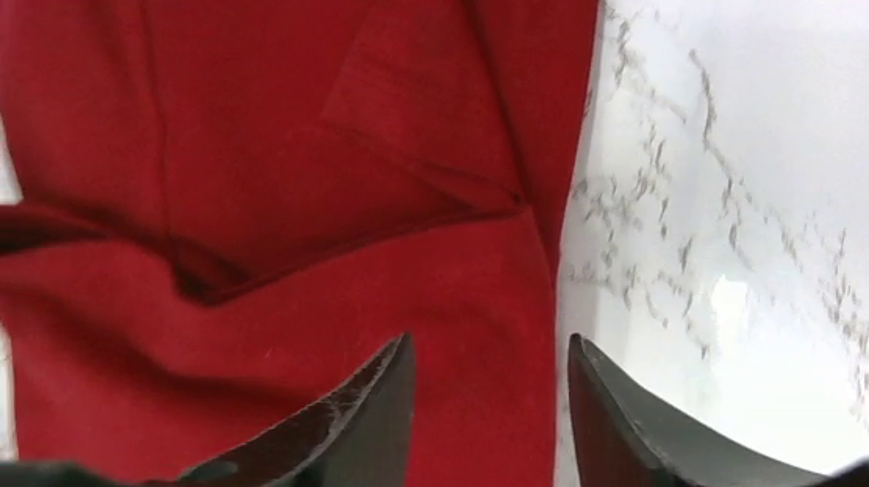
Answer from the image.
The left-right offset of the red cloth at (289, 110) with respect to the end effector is 7.1 cm to the left.
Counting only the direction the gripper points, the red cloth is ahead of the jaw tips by 10.2 cm.
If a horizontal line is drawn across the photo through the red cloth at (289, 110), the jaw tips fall below it.
